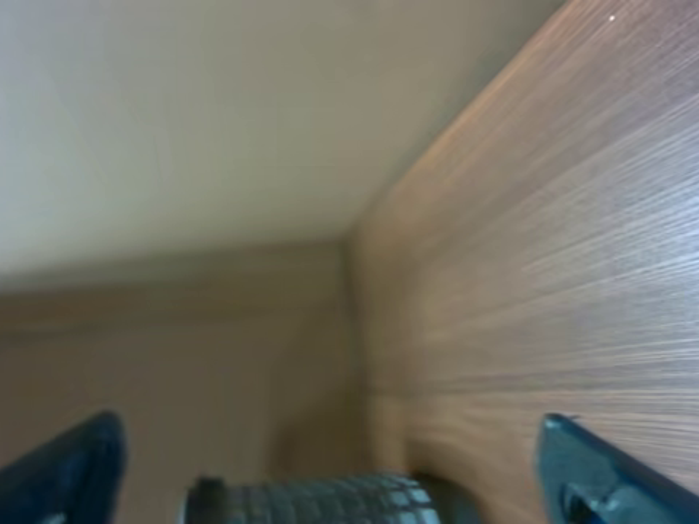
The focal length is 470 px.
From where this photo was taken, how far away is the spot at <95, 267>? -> 30.6 inches
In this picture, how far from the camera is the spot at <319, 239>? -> 34.1 inches
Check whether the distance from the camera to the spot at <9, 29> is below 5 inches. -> No
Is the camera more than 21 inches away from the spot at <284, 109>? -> No
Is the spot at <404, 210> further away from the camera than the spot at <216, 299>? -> No
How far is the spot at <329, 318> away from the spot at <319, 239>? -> 5.8 inches
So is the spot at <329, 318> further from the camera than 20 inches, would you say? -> Yes
